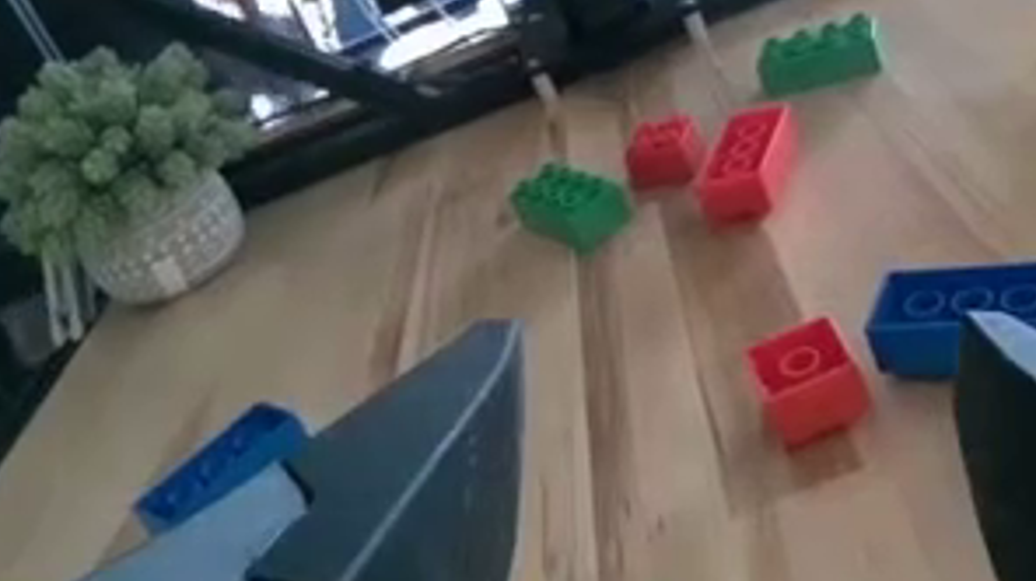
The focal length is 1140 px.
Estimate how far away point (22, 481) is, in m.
0.546
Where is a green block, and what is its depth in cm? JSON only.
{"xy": [572, 204], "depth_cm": 54.8}
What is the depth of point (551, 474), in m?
0.403
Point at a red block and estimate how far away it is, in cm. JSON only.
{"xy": [813, 393], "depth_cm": 35.9}
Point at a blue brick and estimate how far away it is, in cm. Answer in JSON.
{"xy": [1030, 288], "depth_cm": 35.9}
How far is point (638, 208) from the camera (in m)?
0.561
